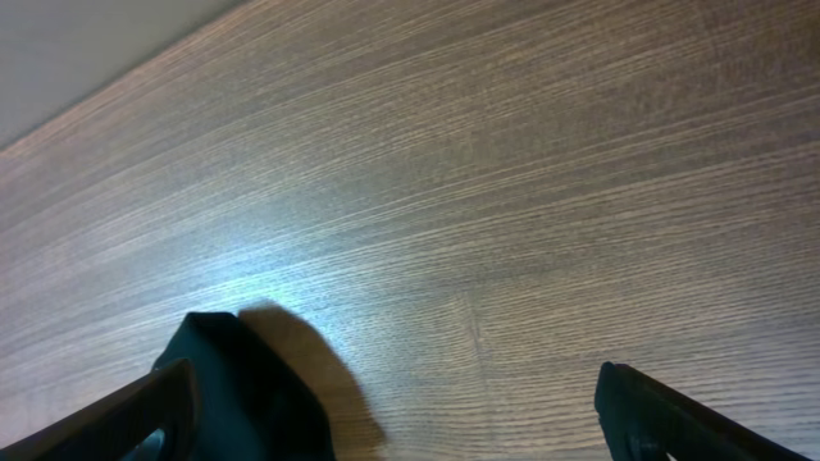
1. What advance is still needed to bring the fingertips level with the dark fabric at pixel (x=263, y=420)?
Approx. 12.9 centimetres.
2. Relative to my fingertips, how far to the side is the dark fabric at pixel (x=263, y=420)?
Best guess: 9.8 centimetres left.
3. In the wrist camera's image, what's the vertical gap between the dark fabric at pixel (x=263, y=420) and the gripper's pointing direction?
Jog 16.4 centimetres down.
